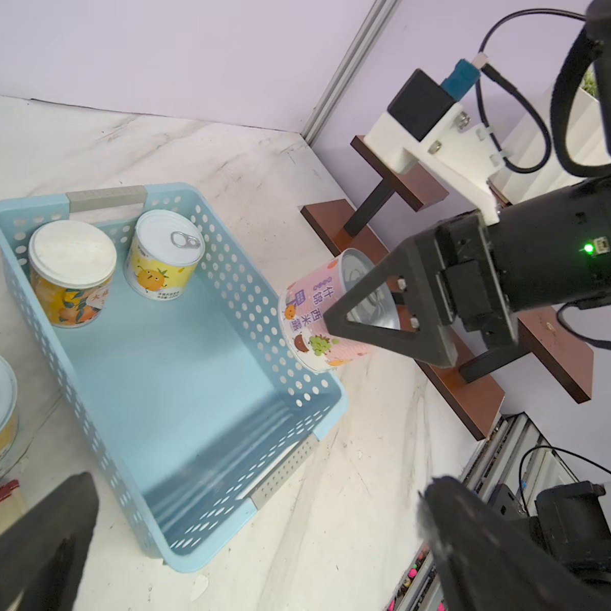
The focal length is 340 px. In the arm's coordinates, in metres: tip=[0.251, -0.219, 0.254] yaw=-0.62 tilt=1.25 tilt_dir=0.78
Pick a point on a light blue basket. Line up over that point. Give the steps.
Light blue basket: at (176, 381)
Where the gripper would land: (115, 583)
Error right in the image: about 0.015 m
Error up in the image: about 0.156 m
Image right, in the arm's axes = (cos(yaw), sin(yaw)) = (cos(-0.62), sin(-0.62)) = (0.814, -0.581)
Image up, in the arm's axes = (-sin(yaw), cos(yaw)) = (0.581, 0.814)
Move = error right * image right + error up * image up = 0.015 * (0.814, -0.581) + 0.156 * (0.581, 0.814) = (0.103, 0.118) m
Goal = tip + move = (0.251, -0.219) + (0.103, 0.118) = (0.354, -0.101) m
Distance to move = sqrt(0.103^2 + 0.118^2) = 0.157 m
Lined up to begin with (within 0.02 m)? 0.157 >= 0.02, so no
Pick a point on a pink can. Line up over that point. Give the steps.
Pink can: at (305, 323)
Where the gripper would land: (115, 583)
Error right in the image: about 0.067 m
Error up in the image: about 0.130 m
Image right, in the arm's axes = (cos(yaw), sin(yaw)) = (cos(-0.62), sin(-0.62)) = (0.814, -0.581)
Image up, in the arm's axes = (-sin(yaw), cos(yaw)) = (0.581, 0.814)
Move = error right * image right + error up * image up = 0.067 * (0.814, -0.581) + 0.130 * (0.581, 0.814) = (0.130, 0.067) m
Goal = tip + move = (0.251, -0.219) + (0.130, 0.067) = (0.381, -0.152) m
Distance to move = sqrt(0.130^2 + 0.067^2) = 0.146 m
Lined up to begin with (within 0.02 m)? 0.146 >= 0.02, so no
